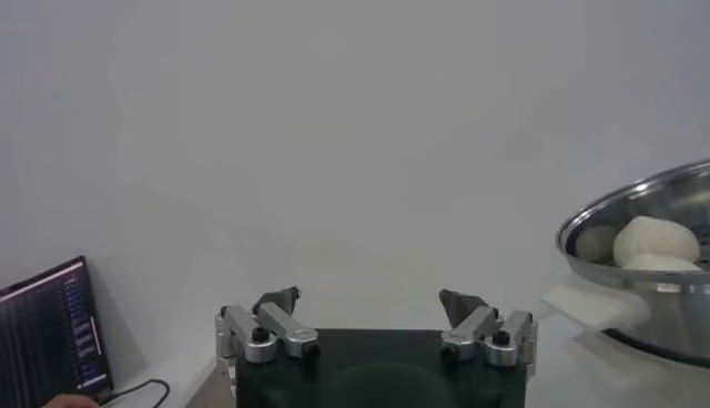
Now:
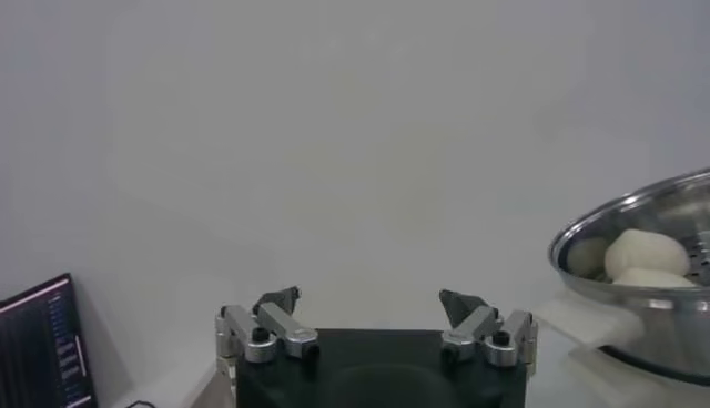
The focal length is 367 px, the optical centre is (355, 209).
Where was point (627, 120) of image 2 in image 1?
[640, 107]
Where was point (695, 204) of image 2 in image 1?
[706, 193]
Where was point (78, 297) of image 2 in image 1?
[93, 279]
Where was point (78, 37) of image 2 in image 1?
[89, 22]
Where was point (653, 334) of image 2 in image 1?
[659, 317]
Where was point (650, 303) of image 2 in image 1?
[657, 287]
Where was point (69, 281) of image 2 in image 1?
[83, 263]
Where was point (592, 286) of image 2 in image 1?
[600, 271]
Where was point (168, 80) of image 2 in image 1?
[177, 65]
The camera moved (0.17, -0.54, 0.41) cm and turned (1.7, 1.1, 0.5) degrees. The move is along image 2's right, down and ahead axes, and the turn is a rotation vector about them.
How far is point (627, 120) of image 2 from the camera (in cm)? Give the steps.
In image 1: (640, 107)
Lens distortion: small
Without the rotation = (640, 107) rotated by (-1.7, -1.1, -0.5) degrees = (626, 118)
Shift in y = 118 - 120 = -2 px, too small to triangulate
Depth ≈ 63.7 cm
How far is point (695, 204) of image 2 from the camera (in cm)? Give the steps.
In image 1: (706, 193)
Lens distortion: small
Without the rotation = (706, 193) rotated by (-1.7, -1.1, -0.5) degrees = (692, 201)
Shift in x = 692 - 695 = -3 px, too small to triangulate
Depth ≈ 44.0 cm
